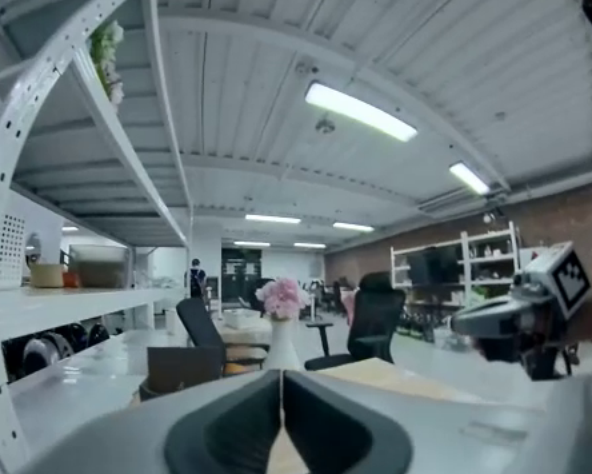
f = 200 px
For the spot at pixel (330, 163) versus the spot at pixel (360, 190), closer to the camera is the spot at pixel (330, 163).
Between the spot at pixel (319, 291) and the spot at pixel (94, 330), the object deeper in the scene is the spot at pixel (319, 291).
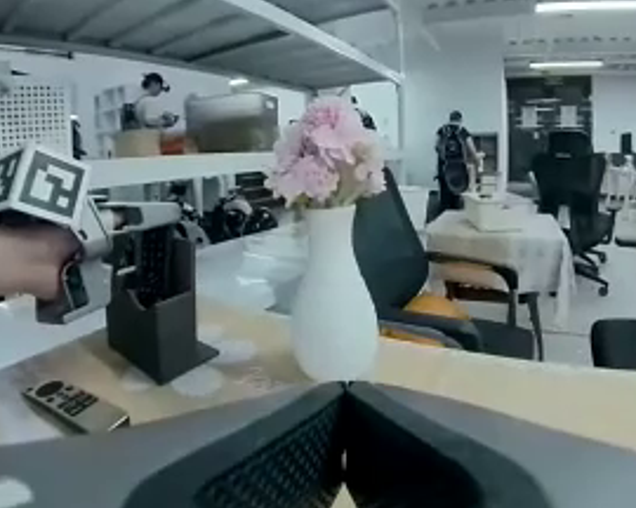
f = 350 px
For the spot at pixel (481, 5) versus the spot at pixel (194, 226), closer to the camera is the spot at pixel (194, 226).
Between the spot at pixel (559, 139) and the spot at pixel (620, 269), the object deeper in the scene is the spot at pixel (620, 269).
